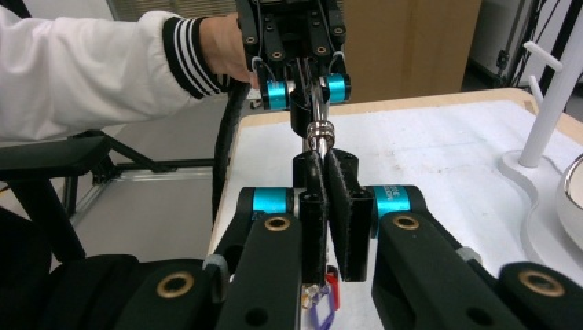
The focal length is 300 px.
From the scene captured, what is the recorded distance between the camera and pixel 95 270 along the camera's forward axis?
0.455 meters

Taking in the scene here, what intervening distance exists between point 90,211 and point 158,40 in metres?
1.373

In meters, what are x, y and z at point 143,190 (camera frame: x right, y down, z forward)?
(-0.718, 0.126, 1.450)

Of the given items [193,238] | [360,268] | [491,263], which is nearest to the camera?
[360,268]

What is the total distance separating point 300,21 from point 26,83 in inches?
11.86

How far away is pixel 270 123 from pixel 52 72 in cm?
34.4

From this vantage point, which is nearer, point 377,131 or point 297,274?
point 297,274

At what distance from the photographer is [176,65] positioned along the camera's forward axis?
1.002 ft

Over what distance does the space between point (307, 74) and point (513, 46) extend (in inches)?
91.24

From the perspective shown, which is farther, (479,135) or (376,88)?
(376,88)

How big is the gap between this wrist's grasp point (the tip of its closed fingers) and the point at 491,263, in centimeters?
26.7

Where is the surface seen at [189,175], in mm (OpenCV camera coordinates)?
(-510, 54, 1493)

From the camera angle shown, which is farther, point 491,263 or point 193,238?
point 193,238

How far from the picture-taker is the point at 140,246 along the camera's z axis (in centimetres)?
115.1

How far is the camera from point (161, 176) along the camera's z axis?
1528 mm

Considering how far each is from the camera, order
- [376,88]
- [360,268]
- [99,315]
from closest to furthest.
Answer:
[360,268]
[99,315]
[376,88]

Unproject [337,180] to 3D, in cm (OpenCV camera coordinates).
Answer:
(1.5, 0.5, 9.5)

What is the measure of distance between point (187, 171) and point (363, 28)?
1.346 m

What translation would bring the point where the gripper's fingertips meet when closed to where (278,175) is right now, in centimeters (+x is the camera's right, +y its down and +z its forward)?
(-2.8, 0.9, 32.8)

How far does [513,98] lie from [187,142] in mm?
1630

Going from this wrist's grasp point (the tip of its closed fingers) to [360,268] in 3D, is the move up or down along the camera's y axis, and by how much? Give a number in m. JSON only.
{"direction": "down", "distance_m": 0.023}

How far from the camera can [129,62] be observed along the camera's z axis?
31.2 cm

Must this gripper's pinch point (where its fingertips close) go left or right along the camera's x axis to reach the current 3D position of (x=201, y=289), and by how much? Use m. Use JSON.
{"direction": "left", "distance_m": 0.025}

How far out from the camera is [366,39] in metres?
1.872

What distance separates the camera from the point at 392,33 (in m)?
1.849

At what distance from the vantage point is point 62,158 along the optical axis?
426mm

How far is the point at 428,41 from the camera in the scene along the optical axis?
1887 mm
